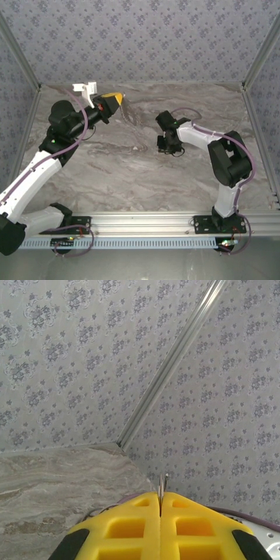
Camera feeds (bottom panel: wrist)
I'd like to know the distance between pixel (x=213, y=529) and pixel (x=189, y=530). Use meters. About 0.011 meters.
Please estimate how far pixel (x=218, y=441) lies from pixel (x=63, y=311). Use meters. About 0.587 meters.
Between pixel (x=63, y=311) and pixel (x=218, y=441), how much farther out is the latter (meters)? About 0.257 meters.
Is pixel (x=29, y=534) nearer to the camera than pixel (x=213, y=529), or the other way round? Pixel (x=213, y=529).
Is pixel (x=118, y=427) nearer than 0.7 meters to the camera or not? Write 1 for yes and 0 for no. 0
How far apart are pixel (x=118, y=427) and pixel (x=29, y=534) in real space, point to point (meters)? About 0.522 meters.
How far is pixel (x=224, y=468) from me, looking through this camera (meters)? About 0.748 meters.
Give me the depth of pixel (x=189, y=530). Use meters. About 0.071 meters.
